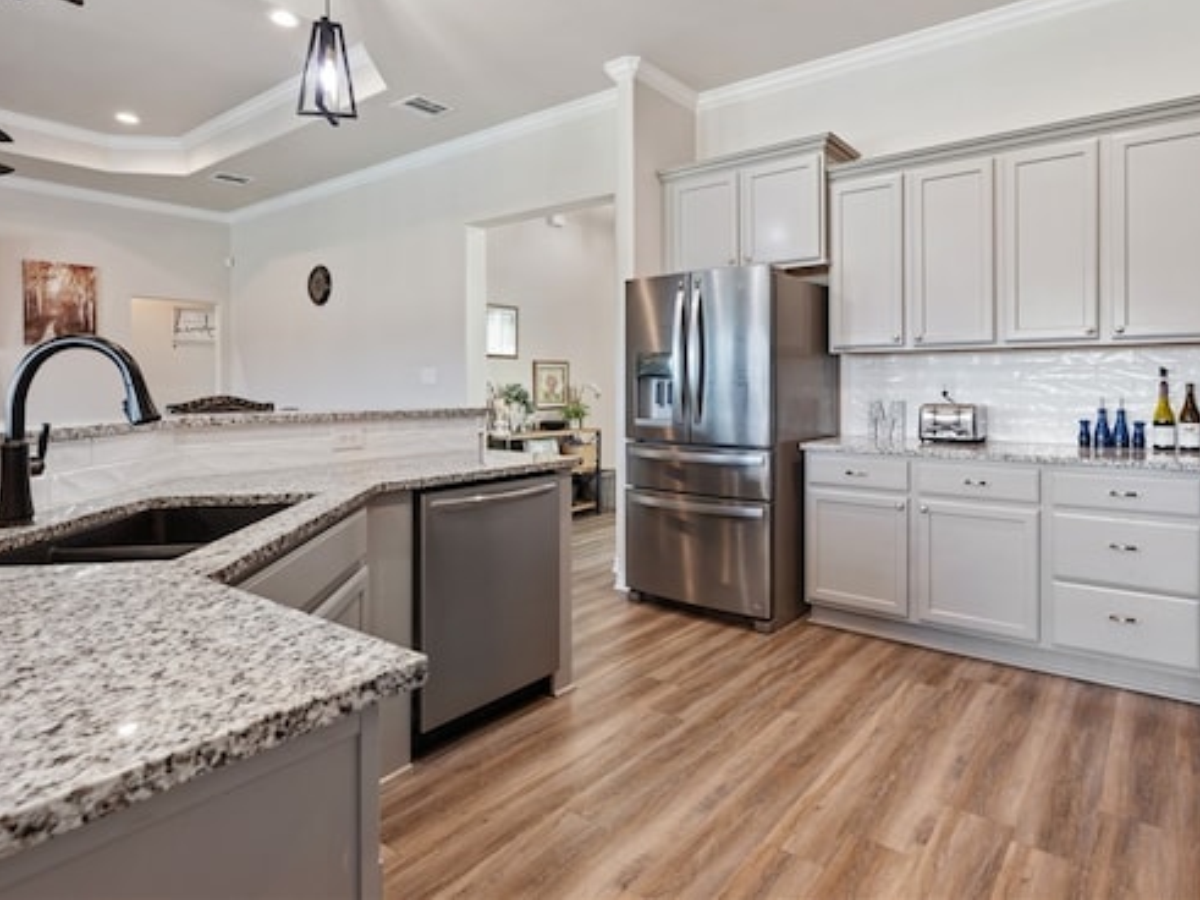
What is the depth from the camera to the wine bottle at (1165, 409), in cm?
300.4
